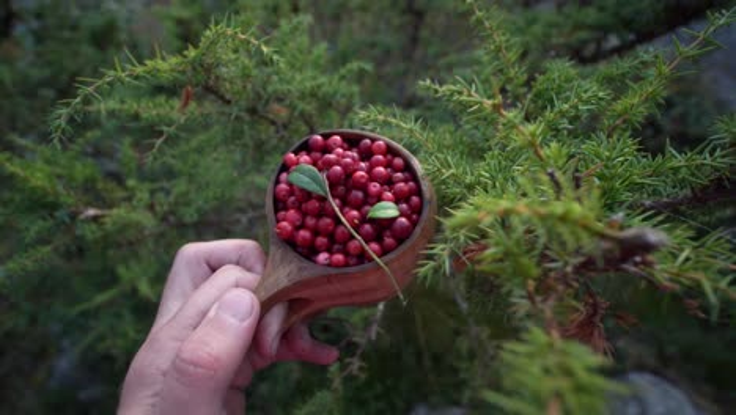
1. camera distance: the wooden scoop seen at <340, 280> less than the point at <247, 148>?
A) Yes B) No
A
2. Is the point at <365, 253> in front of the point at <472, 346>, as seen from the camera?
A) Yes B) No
A
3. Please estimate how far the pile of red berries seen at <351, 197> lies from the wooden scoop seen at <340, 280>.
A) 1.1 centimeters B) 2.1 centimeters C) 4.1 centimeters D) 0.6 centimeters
C
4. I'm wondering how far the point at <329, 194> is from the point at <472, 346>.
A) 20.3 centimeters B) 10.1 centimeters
A
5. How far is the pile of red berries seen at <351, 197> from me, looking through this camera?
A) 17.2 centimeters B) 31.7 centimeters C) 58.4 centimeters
B
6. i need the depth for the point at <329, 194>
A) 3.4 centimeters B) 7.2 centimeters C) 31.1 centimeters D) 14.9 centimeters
C
